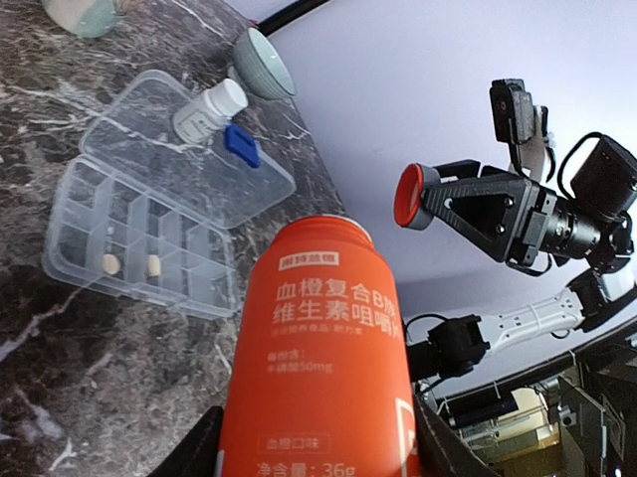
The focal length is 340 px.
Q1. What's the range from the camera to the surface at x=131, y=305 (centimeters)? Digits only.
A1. 16.5

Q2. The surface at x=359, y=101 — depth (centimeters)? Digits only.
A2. 69.6

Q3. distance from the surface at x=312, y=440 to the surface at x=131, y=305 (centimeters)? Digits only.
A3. 14.2

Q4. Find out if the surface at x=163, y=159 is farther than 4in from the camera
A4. yes

